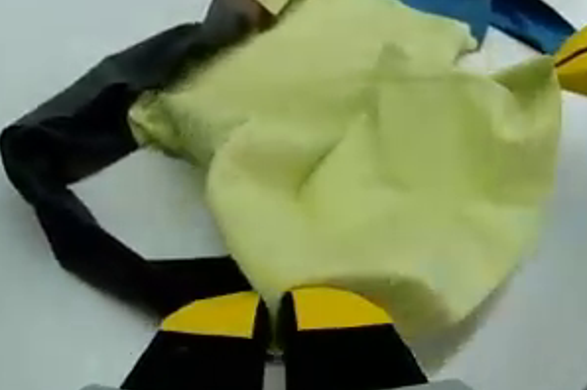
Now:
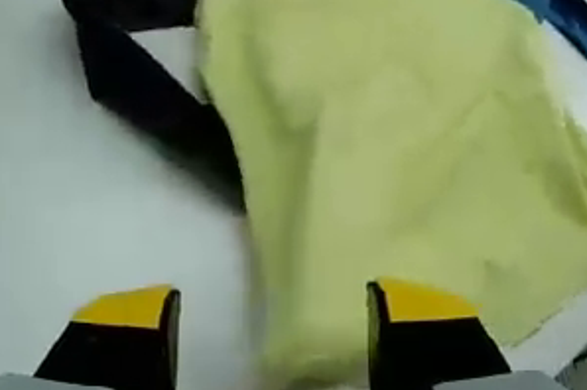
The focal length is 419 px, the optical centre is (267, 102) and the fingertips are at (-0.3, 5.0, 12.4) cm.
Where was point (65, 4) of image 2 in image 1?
[13, 183]
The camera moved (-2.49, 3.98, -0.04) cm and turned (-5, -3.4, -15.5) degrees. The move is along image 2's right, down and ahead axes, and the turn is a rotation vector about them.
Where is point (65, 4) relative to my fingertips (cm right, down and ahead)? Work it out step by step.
Match in image 1: (13, 183)
Lens distortion: too large to triangulate
Depth ≈ 21.8 cm
Right of the camera ≈ -11.7 cm
Down from the camera ≈ -5.6 cm
From the fingertips = (right, down, depth) − fingertips = (-11.7, -5.6, 21.8) − (-0.3, 5.0, 12.4) = (-11.4, -10.6, 9.4) cm
Between the fingers? no
